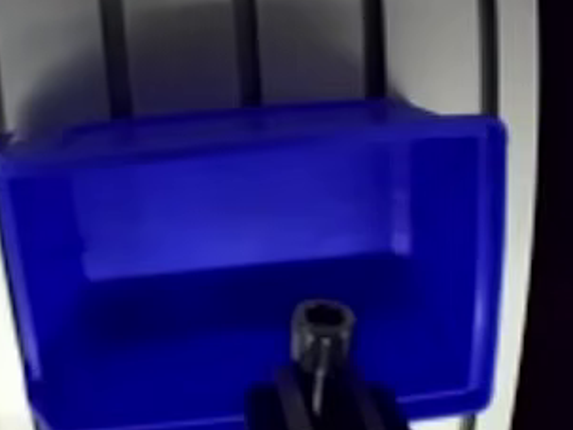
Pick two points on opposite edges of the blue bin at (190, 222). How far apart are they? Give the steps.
Actual size ≈ 17.0 cm
Edges: (14, 297), (502, 248)
Apparent size = √((502 - 14)² + (297 - 248)²) = 490 px
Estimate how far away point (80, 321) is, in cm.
28.5
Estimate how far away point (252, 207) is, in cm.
28.4
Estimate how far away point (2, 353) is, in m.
0.31
